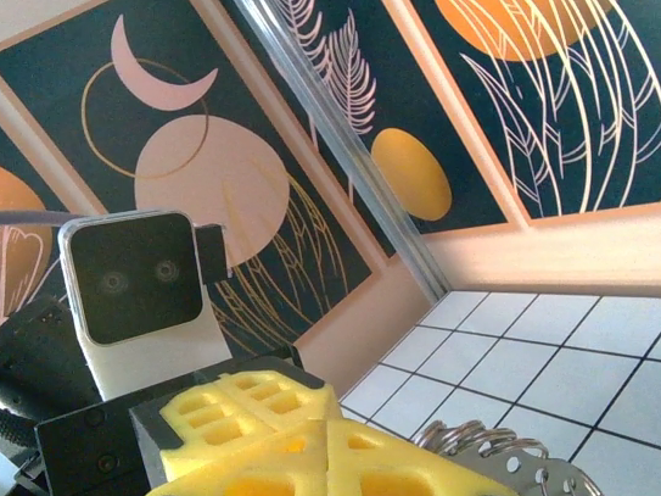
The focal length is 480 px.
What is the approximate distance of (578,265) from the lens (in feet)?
2.181

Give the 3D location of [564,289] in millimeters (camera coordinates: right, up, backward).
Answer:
(337, -60, -698)

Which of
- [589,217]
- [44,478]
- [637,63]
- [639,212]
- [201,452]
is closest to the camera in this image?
[201,452]

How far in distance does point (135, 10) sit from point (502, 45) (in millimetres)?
553

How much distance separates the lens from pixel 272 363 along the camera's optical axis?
162 mm

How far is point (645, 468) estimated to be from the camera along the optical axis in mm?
403

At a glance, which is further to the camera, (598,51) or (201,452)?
(598,51)

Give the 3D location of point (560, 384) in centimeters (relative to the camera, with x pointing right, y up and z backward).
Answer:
(25.9, -15.4, -54.0)

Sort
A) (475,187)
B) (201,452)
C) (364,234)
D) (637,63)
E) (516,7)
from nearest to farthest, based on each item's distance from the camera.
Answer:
(201,452) < (637,63) < (516,7) < (475,187) < (364,234)

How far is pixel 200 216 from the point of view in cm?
77.7

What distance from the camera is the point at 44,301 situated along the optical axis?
0.231 meters

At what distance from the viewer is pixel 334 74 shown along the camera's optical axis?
0.816m

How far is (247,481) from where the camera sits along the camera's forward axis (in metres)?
0.069

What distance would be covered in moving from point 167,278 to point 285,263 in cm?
66.6

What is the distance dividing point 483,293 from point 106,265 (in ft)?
2.459

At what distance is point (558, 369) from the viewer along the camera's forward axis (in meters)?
0.563

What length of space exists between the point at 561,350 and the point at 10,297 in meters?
0.735

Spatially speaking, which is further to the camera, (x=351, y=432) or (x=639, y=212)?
(x=639, y=212)

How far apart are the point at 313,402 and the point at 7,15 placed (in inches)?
31.42

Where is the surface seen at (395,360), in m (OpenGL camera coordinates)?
(0.108, -0.188, -0.801)

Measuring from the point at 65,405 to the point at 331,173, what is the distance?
0.713 metres

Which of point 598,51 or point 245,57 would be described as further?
point 245,57

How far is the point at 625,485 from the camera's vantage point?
0.399m
